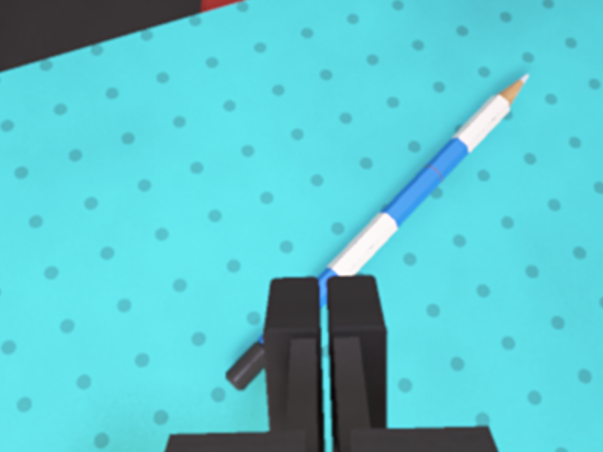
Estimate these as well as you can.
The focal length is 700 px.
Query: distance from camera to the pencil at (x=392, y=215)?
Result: Around 21.1cm.
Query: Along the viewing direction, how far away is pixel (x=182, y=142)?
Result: Around 22.1cm.
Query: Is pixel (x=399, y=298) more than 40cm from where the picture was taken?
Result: No.
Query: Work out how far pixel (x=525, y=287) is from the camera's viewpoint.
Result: Around 21.3cm.
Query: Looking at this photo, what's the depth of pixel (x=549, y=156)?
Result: Around 22.8cm.
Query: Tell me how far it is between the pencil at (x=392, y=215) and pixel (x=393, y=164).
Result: Around 2.1cm.
